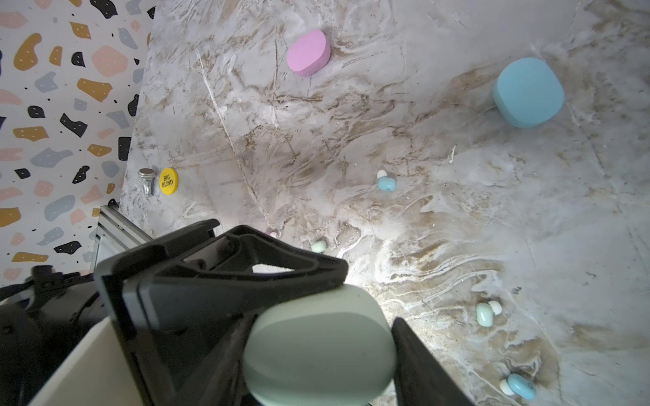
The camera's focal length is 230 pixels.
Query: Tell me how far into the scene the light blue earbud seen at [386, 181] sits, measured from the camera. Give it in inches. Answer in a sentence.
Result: The camera is separated from the light blue earbud seen at [386, 181] by 10.7 inches.
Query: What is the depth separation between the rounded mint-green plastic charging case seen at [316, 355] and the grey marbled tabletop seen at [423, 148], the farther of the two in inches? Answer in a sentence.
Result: Depth-wise, the grey marbled tabletop seen at [423, 148] exceeds the rounded mint-green plastic charging case seen at [316, 355] by 7.0 inches.
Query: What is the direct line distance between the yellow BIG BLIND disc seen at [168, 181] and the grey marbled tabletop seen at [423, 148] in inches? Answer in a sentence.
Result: The actual distance between the yellow BIG BLIND disc seen at [168, 181] and the grey marbled tabletop seen at [423, 148] is close to 18.0 inches.
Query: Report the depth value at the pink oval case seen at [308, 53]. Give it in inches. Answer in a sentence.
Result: The camera's distance to the pink oval case seen at [308, 53] comes out to 11.8 inches.
